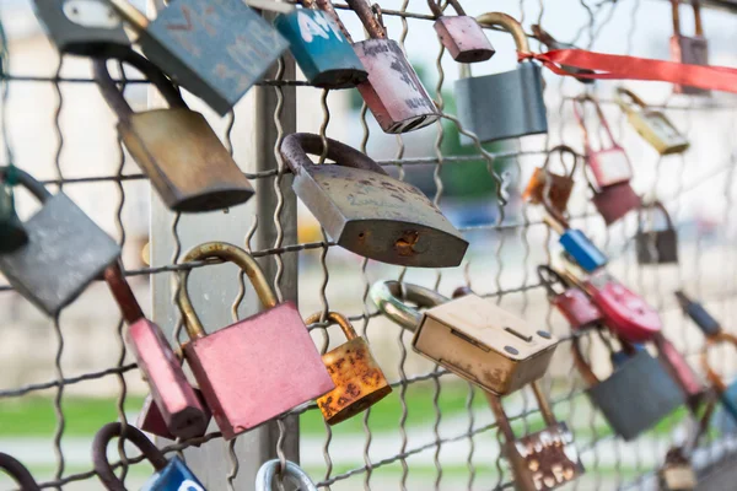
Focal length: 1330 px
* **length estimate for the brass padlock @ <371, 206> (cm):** 8.4
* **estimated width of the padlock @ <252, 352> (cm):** 4.4
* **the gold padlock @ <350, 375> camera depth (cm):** 55.1
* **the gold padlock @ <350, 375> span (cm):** 4.1
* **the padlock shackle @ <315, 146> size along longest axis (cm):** 4.5
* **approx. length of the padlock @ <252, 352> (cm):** 6.8
